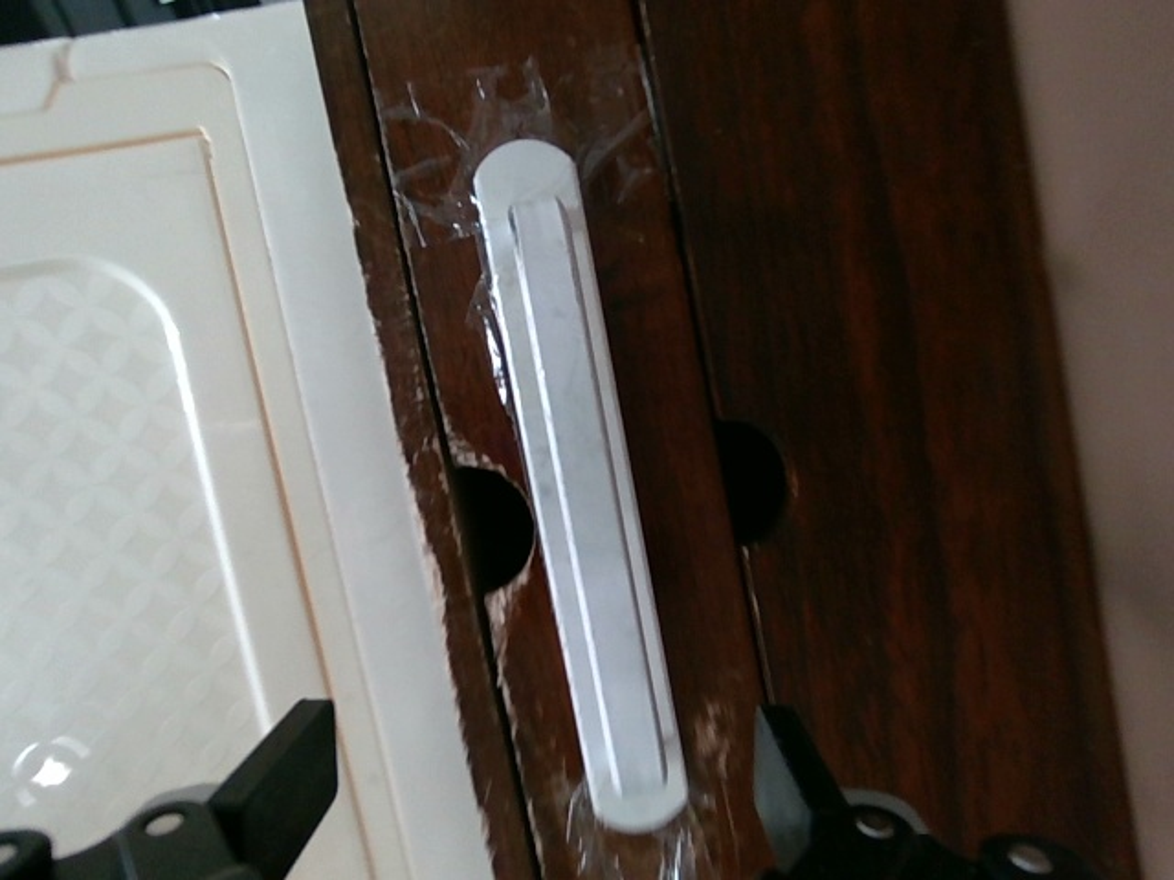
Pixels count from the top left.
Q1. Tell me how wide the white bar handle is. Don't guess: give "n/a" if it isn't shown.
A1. 2.9 centimetres or so.

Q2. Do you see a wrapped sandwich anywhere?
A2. no

